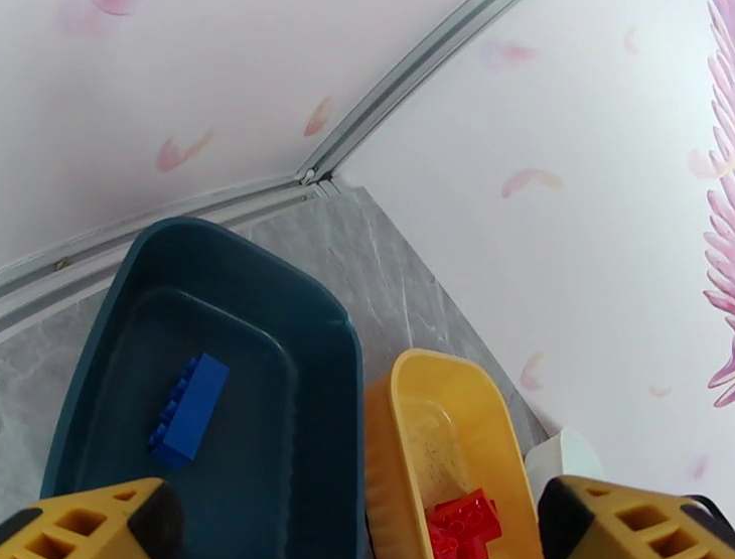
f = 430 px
Between the teal dish located at x=304, y=387 and the blue brick located at x=189, y=410, the nearer to the camera turns out to be the blue brick.
Looking at the spot at x=142, y=286 and the spot at x=505, y=330, the one further back is the spot at x=505, y=330.
The camera depth at the spot at x=591, y=553 is 62 millimeters.
The distance between the lens and the spot at x=643, y=476 is 514 millimeters.
The range from the camera to the spot at x=399, y=242 is 558 millimeters.
Measured from the camera, the spot at x=494, y=52 is 444 millimeters away.
The distance between the lens and the spot at x=275, y=83 is 340 millimeters.
